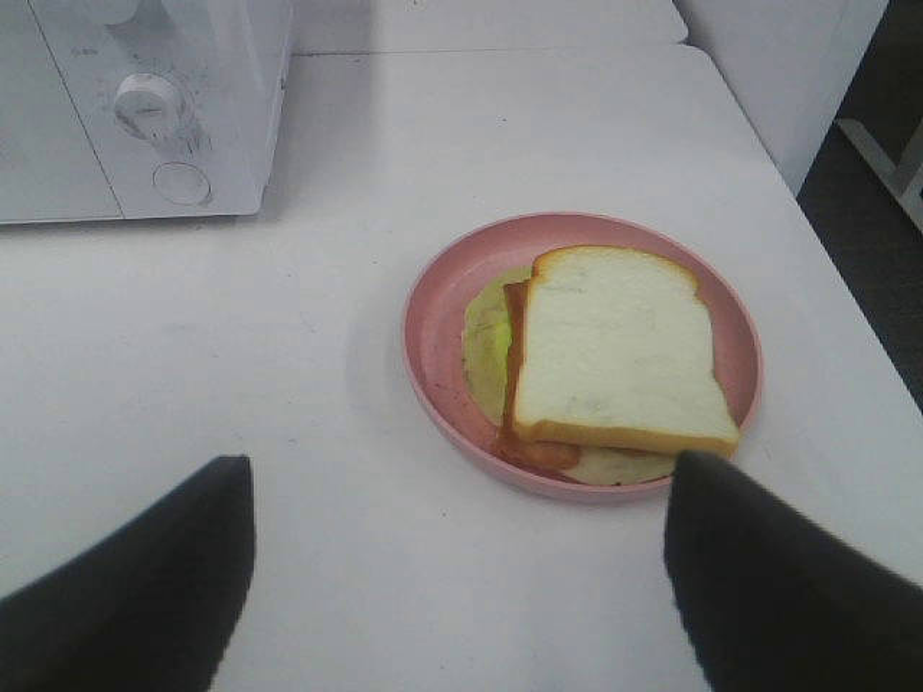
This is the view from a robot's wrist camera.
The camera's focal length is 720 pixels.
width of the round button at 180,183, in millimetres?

35 millimetres

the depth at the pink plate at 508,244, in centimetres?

48.7 centimetres

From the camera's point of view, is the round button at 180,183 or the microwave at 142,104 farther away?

The round button

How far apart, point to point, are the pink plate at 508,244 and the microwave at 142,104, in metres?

0.238 metres

